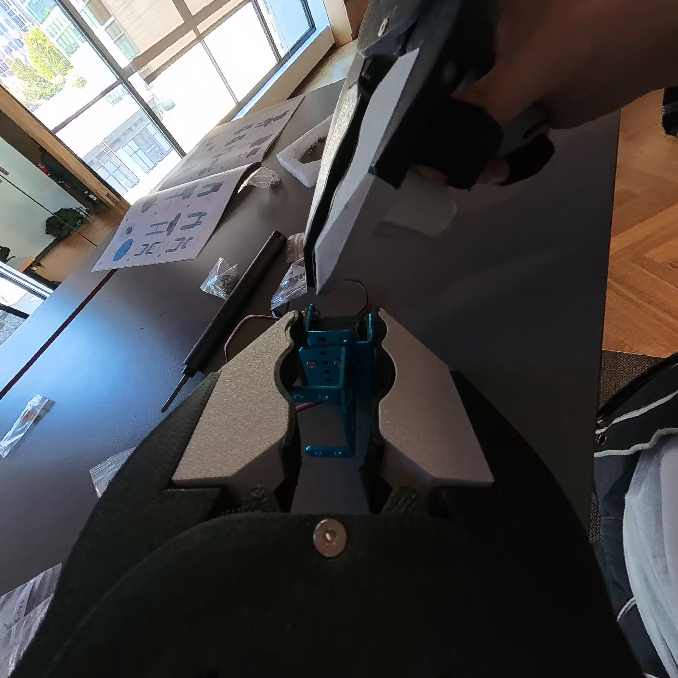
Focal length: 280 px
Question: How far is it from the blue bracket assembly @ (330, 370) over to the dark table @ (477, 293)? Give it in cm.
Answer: About 10.7 cm apart.

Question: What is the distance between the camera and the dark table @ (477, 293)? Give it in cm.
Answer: Roughly 17.8 cm from the viewpoint.

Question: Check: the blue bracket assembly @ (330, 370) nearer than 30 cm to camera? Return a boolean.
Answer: true

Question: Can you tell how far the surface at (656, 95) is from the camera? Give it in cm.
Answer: About 158.3 cm from the camera.

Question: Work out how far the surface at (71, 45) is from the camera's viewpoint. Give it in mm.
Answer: That's 2514 mm.

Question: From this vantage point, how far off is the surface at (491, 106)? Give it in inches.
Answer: That's 4.4 in.

